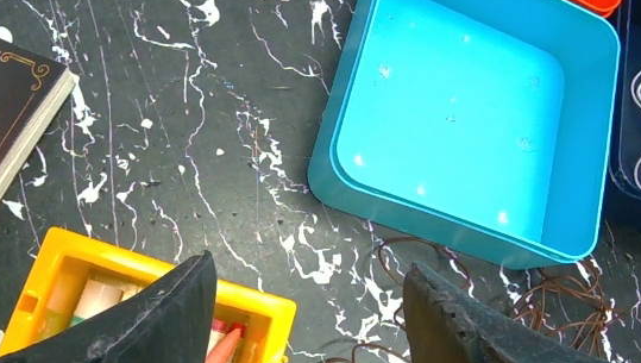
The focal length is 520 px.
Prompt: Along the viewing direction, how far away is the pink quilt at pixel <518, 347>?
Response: I can't find the pink quilt in this picture.

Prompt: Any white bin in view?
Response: nope

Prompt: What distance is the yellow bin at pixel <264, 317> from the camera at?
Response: The yellow bin at pixel <264, 317> sits 24.6 cm from the camera.

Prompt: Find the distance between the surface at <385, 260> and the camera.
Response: The surface at <385, 260> is at a depth of 34.8 cm.

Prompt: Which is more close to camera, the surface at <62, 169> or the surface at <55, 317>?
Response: Out of the surface at <62, 169> and the surface at <55, 317>, closest to the camera is the surface at <55, 317>.

